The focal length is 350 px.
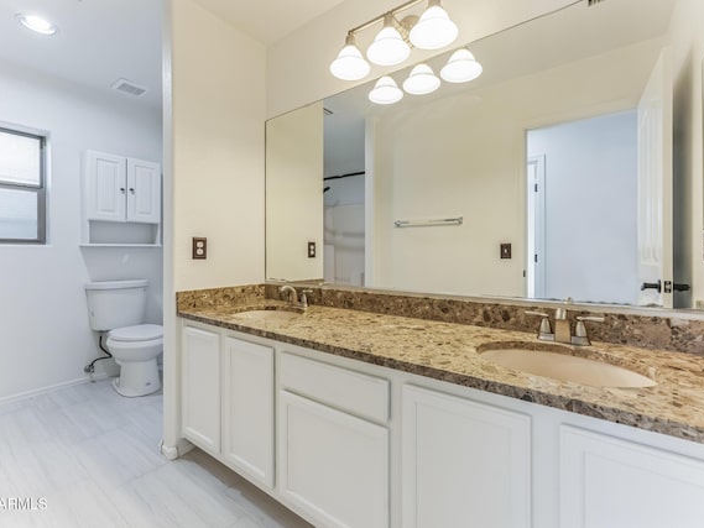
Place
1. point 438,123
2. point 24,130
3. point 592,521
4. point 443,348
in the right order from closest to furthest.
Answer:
point 592,521 → point 443,348 → point 438,123 → point 24,130

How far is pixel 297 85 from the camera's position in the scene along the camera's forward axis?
2.02 m

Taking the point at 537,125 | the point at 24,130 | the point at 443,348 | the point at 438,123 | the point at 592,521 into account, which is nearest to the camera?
the point at 592,521

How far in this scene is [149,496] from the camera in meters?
1.52

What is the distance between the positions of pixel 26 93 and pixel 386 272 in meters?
2.85

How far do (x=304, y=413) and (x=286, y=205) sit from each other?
133 cm

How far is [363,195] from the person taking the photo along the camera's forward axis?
1.88 m

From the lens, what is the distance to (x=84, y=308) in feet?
9.05

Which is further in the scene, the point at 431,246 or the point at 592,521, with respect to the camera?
the point at 431,246

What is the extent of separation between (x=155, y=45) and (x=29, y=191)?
1.50 metres

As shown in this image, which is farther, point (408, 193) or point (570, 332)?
point (408, 193)

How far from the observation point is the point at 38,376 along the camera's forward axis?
2558 millimetres

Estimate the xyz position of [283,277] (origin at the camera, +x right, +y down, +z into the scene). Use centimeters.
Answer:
(-42, 8, 216)

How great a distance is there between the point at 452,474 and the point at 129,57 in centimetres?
295

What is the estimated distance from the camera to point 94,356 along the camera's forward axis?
2.82m

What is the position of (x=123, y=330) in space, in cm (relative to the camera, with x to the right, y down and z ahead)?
(-170, 50, 259)

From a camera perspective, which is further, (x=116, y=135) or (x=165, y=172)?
(x=116, y=135)

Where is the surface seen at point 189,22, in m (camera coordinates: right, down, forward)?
(-0.83, -1.24, 1.79)

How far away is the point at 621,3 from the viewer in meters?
1.16

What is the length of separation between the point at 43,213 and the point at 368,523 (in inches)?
122

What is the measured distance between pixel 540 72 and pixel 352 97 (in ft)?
2.91

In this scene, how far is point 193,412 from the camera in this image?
1.71 m

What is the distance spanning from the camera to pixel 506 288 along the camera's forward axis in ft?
4.56
